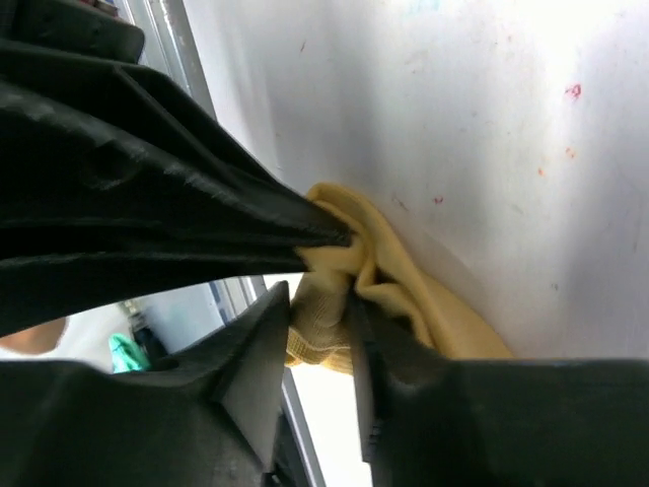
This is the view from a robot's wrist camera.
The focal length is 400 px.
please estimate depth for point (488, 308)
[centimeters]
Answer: ~11.3 centimeters
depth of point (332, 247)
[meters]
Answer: ~0.124 meters
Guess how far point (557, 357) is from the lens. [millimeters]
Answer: ~102 millimeters
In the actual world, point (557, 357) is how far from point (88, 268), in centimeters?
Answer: ~11.1 centimeters
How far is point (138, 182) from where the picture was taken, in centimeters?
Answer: ~7.4 centimeters
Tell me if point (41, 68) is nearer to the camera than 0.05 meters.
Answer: no
